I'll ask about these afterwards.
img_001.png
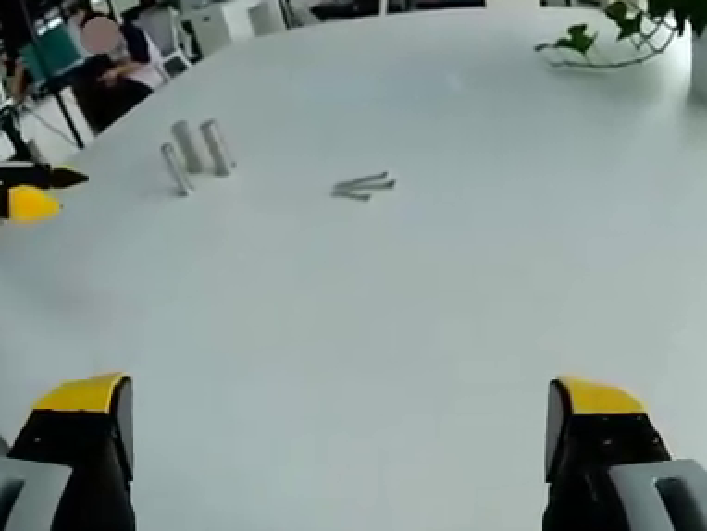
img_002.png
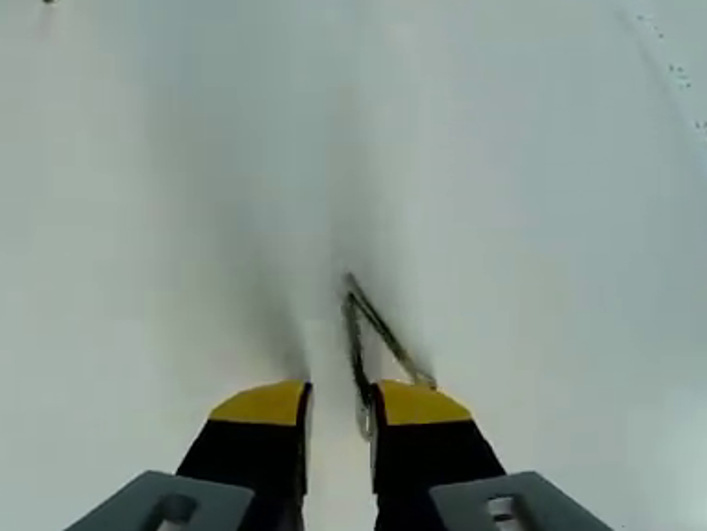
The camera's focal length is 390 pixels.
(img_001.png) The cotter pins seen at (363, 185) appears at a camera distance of 14.3 in.
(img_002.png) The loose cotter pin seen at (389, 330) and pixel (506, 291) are 1.8 in apart.
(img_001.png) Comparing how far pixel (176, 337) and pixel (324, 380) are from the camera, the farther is pixel (176, 337).
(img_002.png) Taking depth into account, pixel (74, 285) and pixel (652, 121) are 11.5 in apart.
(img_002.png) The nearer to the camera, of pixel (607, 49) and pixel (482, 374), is pixel (482, 374).
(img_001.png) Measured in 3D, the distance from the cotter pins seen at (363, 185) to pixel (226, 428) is 9.6 in.
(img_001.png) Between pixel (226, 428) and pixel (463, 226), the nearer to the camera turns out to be pixel (226, 428).
